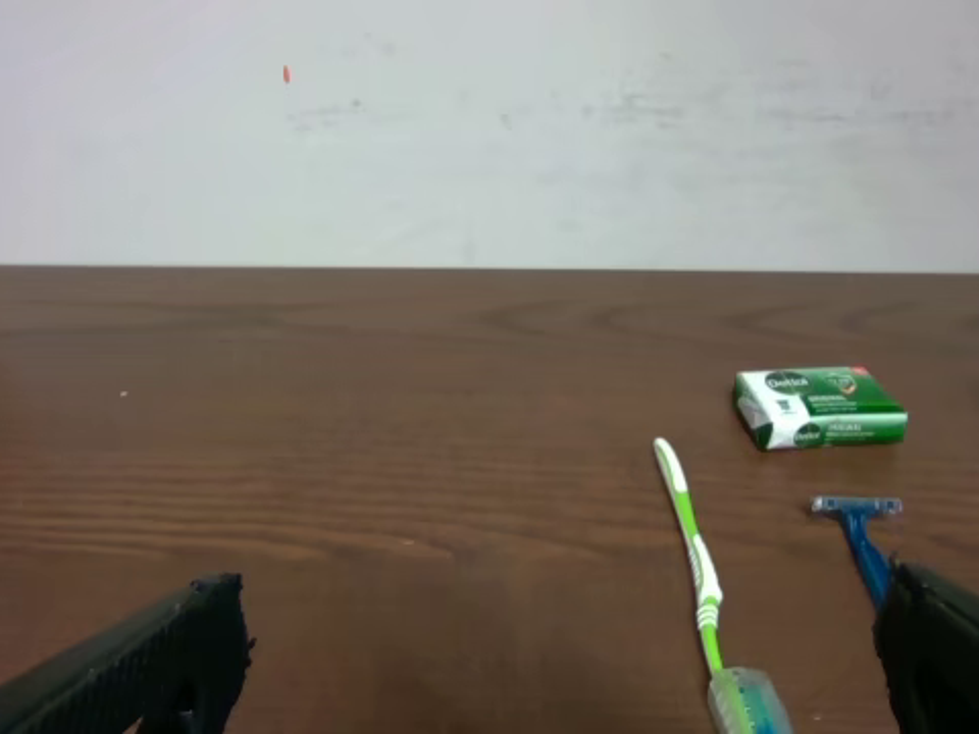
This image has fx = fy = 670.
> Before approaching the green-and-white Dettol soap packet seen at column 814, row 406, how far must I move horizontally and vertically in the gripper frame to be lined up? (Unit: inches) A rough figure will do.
6 inches to the right / 5 inches down
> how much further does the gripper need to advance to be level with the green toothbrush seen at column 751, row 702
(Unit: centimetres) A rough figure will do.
~9 centimetres
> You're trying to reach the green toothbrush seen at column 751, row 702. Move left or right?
right
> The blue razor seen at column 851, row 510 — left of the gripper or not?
no
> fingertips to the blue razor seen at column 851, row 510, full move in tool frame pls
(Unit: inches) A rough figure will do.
6 inches to the right / 6 inches down / 8 inches forward
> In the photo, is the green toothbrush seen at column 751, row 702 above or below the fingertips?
below
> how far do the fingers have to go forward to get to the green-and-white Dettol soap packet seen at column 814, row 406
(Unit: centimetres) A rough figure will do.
~27 centimetres
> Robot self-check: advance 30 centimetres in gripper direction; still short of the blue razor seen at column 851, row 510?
no
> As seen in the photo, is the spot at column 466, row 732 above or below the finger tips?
below
